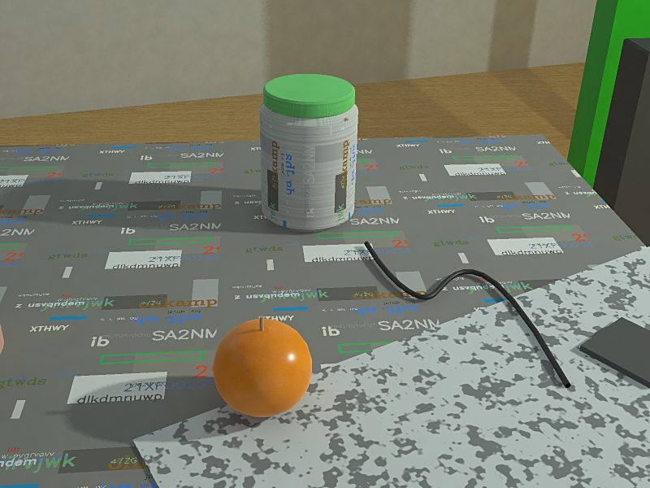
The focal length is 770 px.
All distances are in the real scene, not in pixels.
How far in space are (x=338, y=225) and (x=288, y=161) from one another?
0.08 meters

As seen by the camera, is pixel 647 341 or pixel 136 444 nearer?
pixel 136 444

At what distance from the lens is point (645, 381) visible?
1.718 feet

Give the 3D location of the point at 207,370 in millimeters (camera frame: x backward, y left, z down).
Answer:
(-533, 81, 87)

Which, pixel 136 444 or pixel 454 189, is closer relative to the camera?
pixel 136 444

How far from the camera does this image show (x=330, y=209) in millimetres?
696

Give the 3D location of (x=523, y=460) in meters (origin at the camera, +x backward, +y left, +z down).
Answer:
(-0.463, -0.119, 0.130)

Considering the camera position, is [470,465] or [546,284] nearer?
[470,465]

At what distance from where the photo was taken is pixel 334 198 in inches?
27.28

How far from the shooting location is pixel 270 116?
66.6 centimetres

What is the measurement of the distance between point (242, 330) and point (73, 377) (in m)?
0.13

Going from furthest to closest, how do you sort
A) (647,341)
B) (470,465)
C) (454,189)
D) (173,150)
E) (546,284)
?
(173,150), (454,189), (546,284), (647,341), (470,465)

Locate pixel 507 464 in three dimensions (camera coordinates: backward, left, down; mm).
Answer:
(-460, -108, 131)

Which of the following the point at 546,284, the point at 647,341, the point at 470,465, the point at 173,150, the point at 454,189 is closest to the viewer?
the point at 470,465

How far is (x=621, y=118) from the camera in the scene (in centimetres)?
168.1

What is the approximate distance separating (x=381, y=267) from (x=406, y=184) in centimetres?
17.9

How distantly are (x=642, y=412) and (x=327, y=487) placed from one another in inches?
8.46

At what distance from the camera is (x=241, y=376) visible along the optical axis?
0.46 meters

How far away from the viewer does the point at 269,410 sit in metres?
0.47

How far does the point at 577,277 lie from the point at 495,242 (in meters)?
0.08

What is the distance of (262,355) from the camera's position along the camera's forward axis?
46.1 centimetres

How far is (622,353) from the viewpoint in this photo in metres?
0.55

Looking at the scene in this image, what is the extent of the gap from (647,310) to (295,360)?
11.97 inches
